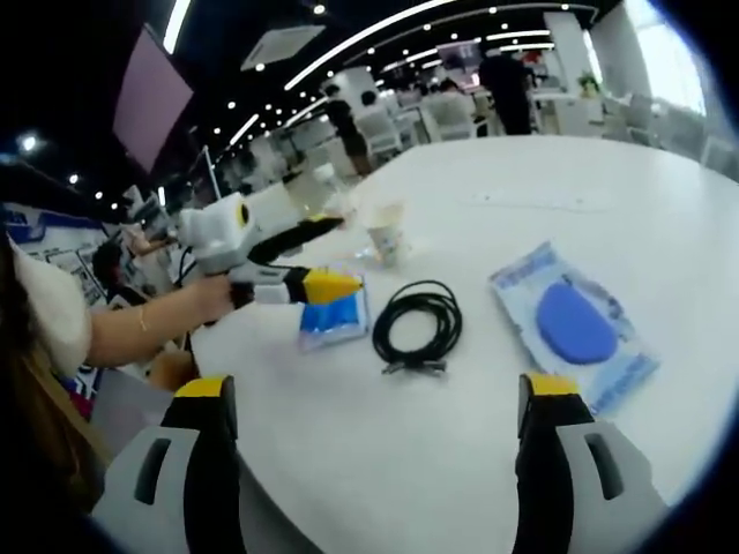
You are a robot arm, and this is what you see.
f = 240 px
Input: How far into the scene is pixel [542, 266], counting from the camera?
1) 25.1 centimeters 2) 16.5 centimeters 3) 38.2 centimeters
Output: 1
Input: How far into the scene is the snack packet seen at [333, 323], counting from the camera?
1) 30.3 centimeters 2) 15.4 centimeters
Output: 1
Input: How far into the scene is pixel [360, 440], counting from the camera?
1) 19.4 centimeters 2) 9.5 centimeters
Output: 1
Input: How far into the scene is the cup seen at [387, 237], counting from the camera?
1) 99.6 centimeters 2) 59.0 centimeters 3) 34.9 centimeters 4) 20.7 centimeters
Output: 3
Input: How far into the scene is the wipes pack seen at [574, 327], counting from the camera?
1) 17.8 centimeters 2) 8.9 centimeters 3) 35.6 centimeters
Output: 1
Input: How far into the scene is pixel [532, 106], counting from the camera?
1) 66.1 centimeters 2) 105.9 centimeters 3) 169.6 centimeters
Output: 3
